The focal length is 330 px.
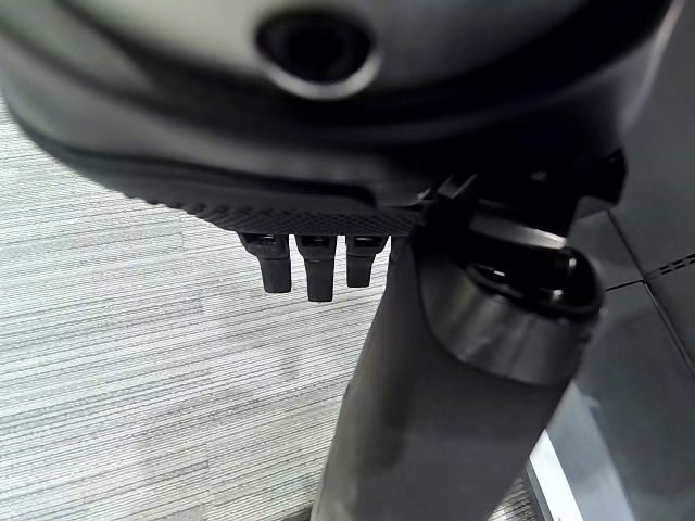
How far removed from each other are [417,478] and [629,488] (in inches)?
21.73

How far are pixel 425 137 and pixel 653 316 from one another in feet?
2.204

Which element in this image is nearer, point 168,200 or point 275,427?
point 168,200

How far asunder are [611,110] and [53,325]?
624mm

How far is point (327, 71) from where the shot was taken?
5.5 centimetres

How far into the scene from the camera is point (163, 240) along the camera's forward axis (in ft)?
1.681

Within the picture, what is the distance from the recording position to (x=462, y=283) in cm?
6.2

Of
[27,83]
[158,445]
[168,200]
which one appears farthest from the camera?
[158,445]

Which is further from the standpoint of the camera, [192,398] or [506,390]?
[192,398]

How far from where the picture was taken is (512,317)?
60 mm

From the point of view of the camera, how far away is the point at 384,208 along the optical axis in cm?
7.7

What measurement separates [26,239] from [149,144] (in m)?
0.612

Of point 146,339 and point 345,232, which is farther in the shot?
point 146,339

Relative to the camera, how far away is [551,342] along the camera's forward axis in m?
0.061

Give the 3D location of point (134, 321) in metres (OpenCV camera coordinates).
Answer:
(-0.329, 0.070, 0.473)

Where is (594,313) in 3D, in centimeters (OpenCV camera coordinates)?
(4.3, 0.7, 6.1)

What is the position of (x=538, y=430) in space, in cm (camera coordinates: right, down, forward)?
(3.7, 3.4, 7.0)

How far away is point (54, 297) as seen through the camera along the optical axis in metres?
0.462

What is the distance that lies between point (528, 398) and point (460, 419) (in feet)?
0.049

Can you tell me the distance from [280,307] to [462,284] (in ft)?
1.579

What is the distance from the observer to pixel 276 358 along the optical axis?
49.3 centimetres

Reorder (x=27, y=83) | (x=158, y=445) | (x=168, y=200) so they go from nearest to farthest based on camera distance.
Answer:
(x=27, y=83) → (x=168, y=200) → (x=158, y=445)

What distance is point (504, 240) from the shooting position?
6.6cm
